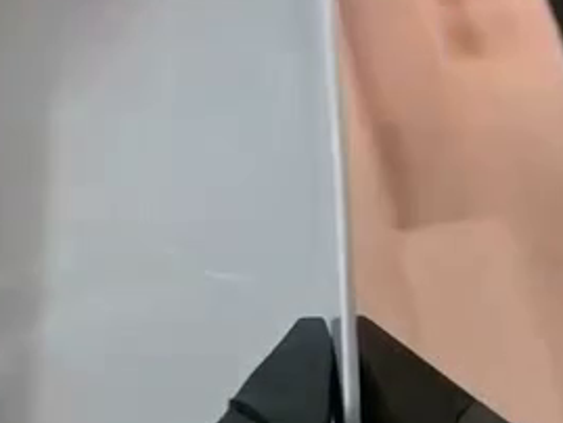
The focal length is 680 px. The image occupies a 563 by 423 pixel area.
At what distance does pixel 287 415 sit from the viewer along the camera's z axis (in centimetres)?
7.1

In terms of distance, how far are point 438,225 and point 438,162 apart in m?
0.027

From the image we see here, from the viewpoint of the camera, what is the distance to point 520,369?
0.798ft

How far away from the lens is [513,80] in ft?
0.940

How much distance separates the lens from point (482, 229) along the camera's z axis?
26.1cm

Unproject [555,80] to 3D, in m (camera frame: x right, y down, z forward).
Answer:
(0.115, -0.055, 0.288)

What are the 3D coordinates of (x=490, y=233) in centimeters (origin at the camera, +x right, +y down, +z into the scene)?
(8.0, 0.9, 26.1)

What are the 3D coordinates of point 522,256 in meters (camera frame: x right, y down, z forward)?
(0.092, 0.017, 0.258)

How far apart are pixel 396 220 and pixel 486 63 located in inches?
3.28

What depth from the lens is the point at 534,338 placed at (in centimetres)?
24.8

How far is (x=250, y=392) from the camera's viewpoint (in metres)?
0.077

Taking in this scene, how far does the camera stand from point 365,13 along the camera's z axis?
0.964 ft

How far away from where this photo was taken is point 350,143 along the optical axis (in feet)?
0.890

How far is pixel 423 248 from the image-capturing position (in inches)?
10.14
